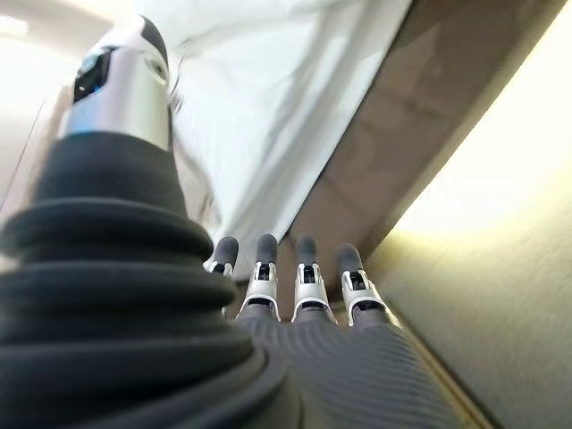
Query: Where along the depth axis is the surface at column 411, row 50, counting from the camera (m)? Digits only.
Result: 0.497
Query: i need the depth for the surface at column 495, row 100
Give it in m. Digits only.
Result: 0.470
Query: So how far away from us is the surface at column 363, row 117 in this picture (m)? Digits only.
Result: 0.568
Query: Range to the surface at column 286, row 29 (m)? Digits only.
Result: 0.520
